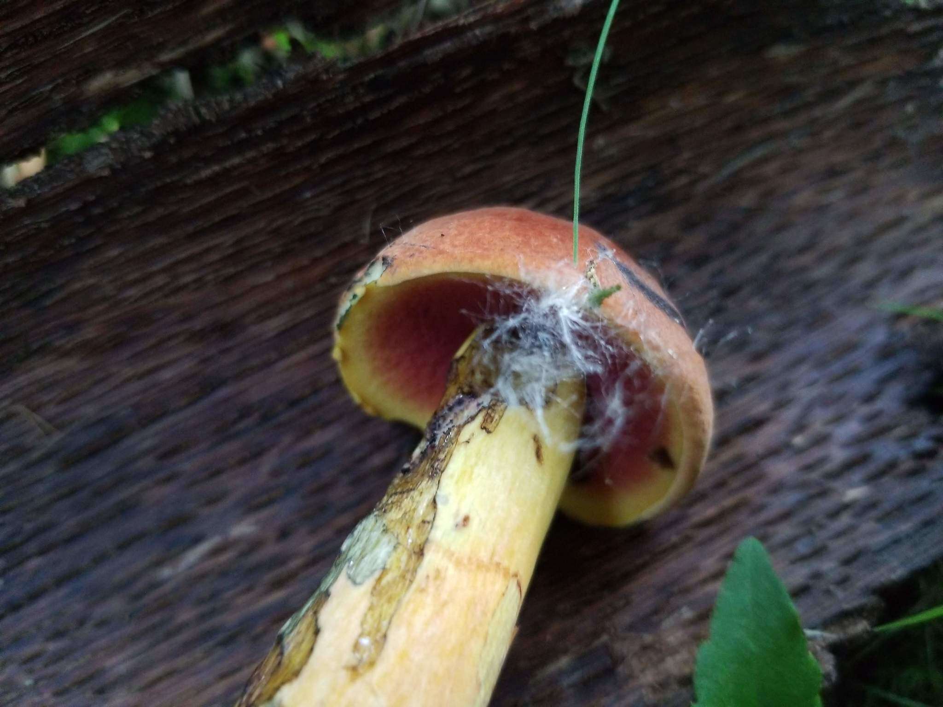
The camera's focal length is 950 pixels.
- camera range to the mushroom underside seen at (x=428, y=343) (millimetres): 138
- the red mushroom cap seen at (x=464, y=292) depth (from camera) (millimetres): 127
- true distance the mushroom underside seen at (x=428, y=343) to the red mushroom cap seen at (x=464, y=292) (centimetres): 1.4
